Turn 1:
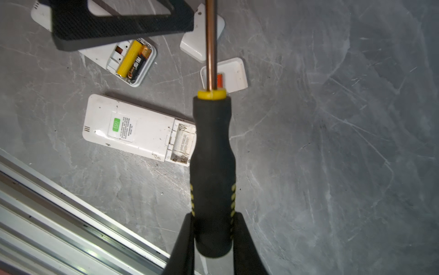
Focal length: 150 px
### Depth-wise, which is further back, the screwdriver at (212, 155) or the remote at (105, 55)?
remote

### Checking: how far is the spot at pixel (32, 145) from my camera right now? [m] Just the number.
0.201

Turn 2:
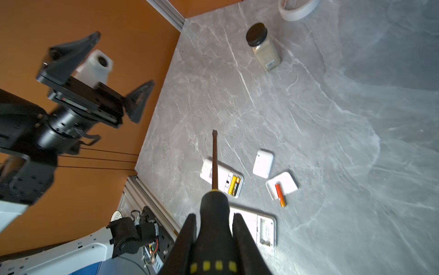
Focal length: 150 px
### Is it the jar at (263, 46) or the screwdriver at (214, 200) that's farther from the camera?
jar

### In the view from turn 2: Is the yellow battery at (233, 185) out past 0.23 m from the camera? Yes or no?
Yes

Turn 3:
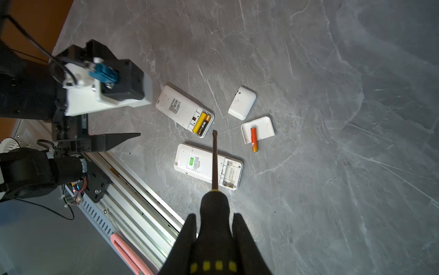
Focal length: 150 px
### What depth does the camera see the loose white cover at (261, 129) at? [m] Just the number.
0.292

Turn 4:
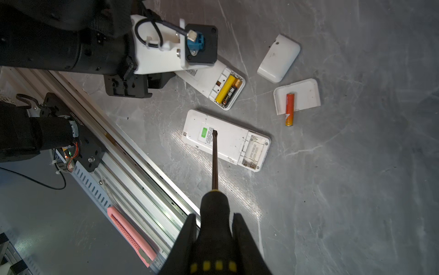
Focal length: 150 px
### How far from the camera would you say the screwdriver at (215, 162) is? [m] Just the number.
0.144

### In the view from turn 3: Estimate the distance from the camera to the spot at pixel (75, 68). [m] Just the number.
0.175

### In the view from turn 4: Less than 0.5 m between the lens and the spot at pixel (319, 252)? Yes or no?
Yes

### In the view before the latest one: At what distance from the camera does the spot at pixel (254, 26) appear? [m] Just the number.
0.302

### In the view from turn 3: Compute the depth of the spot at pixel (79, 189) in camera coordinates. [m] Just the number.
0.407

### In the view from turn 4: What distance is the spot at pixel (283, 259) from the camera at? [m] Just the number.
0.248

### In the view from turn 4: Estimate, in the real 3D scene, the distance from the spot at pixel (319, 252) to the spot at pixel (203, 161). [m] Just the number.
0.219

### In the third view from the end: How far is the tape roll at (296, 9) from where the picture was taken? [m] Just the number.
0.363

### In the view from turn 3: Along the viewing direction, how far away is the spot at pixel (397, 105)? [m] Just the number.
0.241

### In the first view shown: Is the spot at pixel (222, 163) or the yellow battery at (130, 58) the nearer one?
spot at pixel (222, 163)

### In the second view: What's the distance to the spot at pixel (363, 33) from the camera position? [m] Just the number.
0.295

